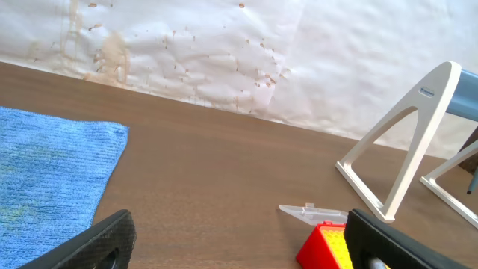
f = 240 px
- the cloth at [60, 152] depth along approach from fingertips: 0.200 metres
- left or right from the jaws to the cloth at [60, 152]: left
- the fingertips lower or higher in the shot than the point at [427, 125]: lower
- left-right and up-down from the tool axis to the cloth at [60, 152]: 0.253 metres left, 0.096 metres down
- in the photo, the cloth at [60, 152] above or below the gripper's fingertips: above
